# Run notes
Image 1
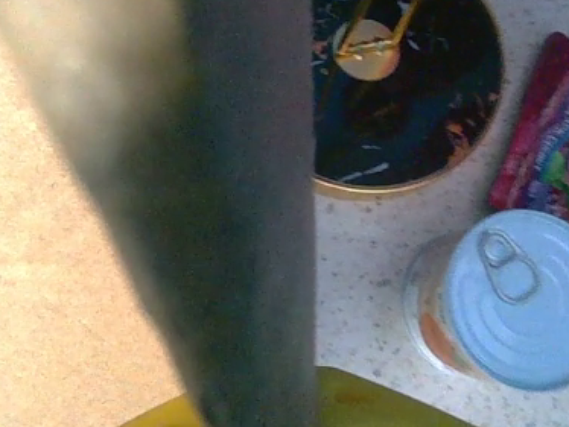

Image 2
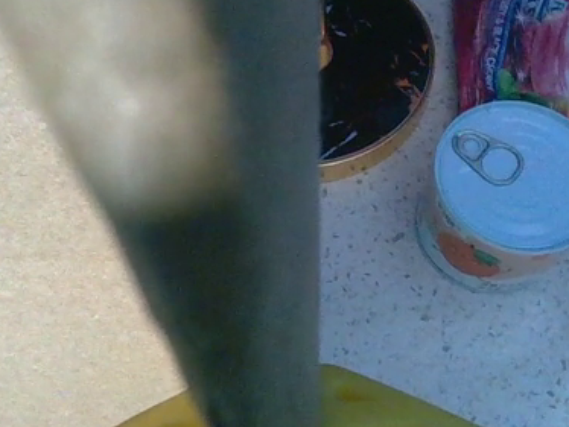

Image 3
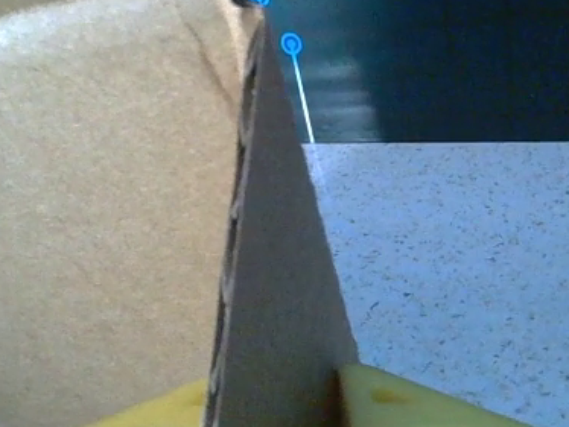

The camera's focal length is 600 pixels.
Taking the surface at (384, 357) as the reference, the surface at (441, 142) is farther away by 160 mm.
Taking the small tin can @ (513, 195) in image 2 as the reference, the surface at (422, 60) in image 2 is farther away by 79 mm.
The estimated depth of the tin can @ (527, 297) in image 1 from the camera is 251 mm.
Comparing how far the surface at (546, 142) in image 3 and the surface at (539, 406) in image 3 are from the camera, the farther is the surface at (546, 142) in image 3.
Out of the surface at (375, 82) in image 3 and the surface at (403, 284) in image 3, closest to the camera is the surface at (403, 284) in image 3.
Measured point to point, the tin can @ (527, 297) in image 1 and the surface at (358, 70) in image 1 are 138 mm apart.
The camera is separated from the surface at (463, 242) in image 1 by 251 mm.
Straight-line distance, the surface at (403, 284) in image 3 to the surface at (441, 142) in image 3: 161 mm.
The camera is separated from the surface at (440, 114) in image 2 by 345 mm.
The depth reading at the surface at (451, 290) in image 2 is 304 mm.
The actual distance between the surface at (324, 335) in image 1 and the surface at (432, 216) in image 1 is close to 85 mm.
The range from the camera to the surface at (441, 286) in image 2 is 305 mm.
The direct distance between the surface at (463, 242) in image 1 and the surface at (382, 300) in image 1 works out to 67 mm.
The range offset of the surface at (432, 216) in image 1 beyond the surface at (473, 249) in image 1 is 64 mm.
